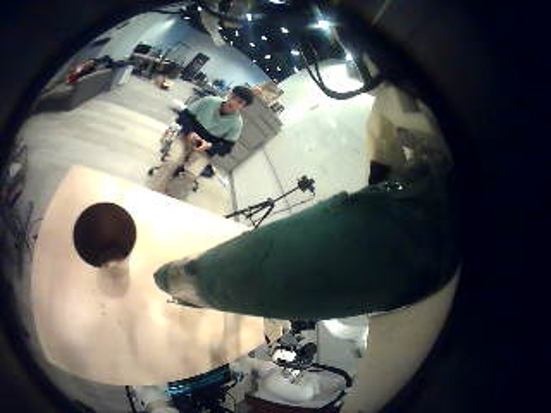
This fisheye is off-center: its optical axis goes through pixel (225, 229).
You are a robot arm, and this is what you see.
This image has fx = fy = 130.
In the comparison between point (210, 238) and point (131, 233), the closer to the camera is point (131, 233).
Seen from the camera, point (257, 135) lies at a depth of 176.8 centimetres.
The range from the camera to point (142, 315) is 30.8 centimetres.
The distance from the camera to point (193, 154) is 108.5 centimetres.
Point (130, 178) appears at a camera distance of 112.3 centimetres.
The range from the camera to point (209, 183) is 198.4 centimetres.
